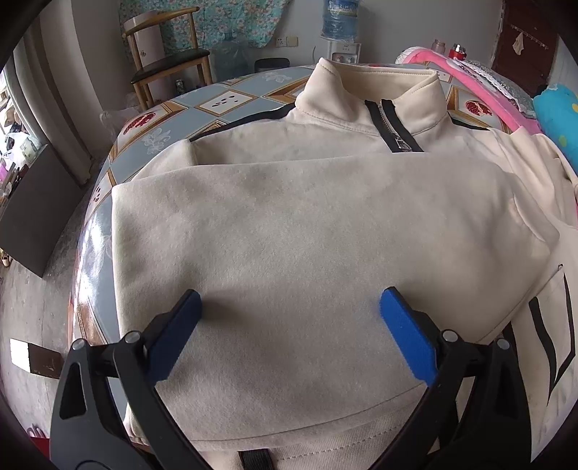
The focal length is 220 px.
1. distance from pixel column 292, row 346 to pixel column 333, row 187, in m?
~0.110 m
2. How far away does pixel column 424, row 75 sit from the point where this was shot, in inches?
7.2 in.
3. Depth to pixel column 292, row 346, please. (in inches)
Close to 3.6 in.
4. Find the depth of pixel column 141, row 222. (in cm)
I'd say 12.6 cm.
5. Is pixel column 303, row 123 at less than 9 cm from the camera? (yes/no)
No.
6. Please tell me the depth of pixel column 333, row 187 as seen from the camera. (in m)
Estimated at 0.155 m.
